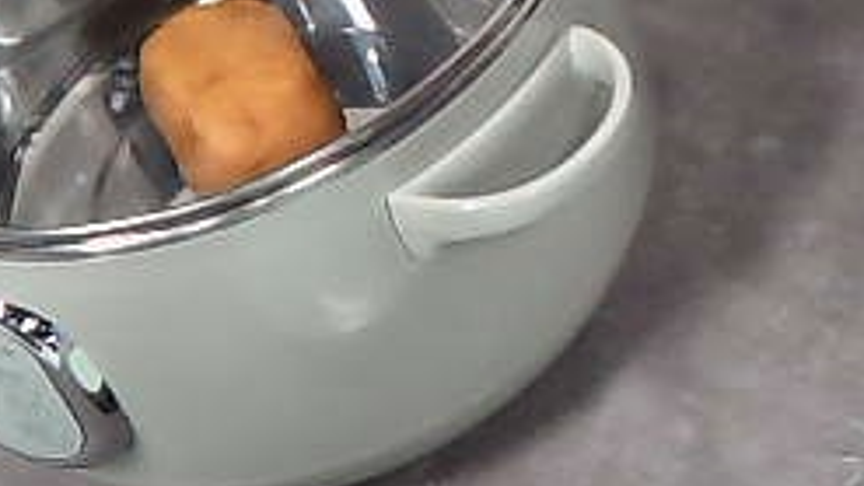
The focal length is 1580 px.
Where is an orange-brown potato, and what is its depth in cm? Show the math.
Pixel: (236, 96)
Endpoints: (158, 125), (305, 52)
Apparent size = √((305 − 158)² + (125 − 52)²) = 164 px
Actual size ≈ 5.1 cm
Depth = focal length × actual size ÷ apparent size = 1580 × 5.1 ÷ 164 = 49.1 cm
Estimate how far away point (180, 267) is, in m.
0.392
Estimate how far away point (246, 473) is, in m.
0.448
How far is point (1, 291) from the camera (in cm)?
41.2
